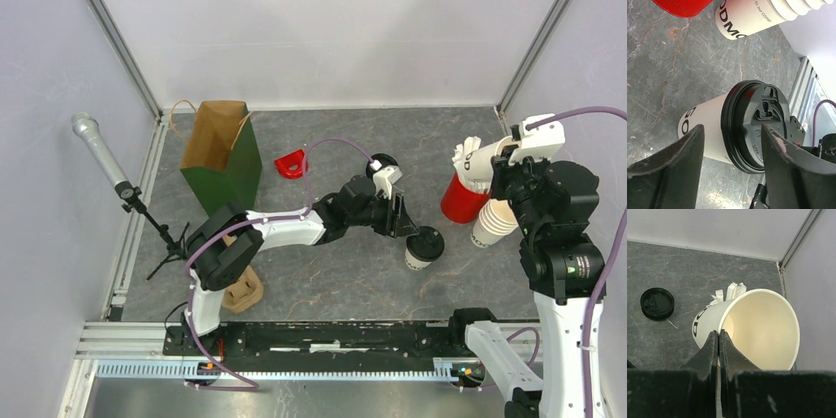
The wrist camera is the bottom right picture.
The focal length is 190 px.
Prompt: Does the loose black lid at x=658, y=303 stretch wider than 0.06 meters?
Response: Yes

Prompt: Can you tell how far the loose black lid at x=658, y=303 is from the camera, in m? Tell me briefly.
Response: The loose black lid at x=658, y=303 sits about 0.545 meters away.

